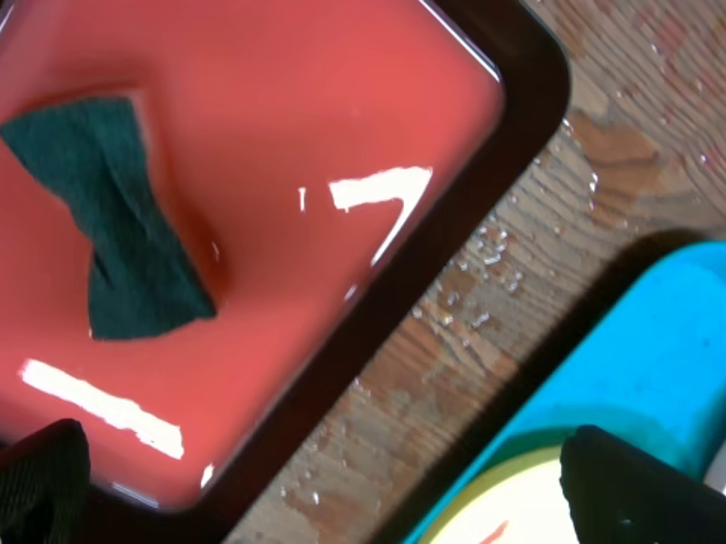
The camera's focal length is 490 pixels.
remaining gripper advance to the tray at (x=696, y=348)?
Around 15.1 cm to go.
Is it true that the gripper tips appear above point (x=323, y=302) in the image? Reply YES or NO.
NO.
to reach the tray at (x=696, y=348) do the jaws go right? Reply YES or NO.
YES
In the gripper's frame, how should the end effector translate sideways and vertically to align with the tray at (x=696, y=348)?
Shift 20.3 cm to the right and 8.2 cm down.
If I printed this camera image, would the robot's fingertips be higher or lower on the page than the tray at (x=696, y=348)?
In the camera image, the robot's fingertips appear lower than the tray at (x=696, y=348).
